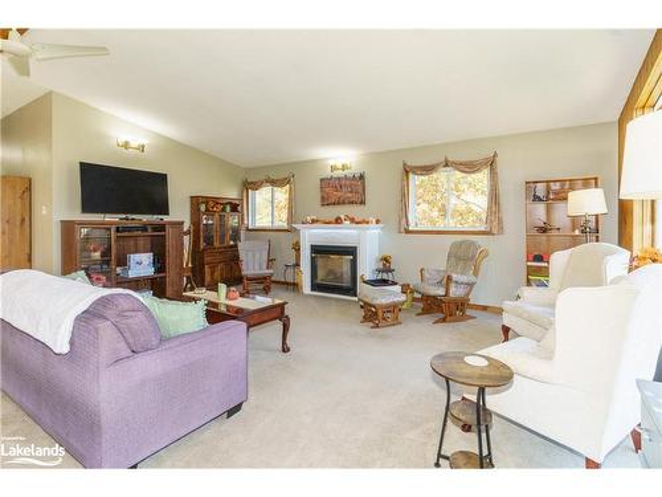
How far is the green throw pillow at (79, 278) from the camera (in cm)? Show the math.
Endpoints: (64, 275), (92, 283)
Actual size: about 24.1 cm
Size in pixels = sqrt((92 - 64)^2 + (283 - 275)^2) = 29 px
Focal length: about 370 px
Distance = focal length * actual size / size in pixels = 370 * 24.1 / 29 = 307.5 cm
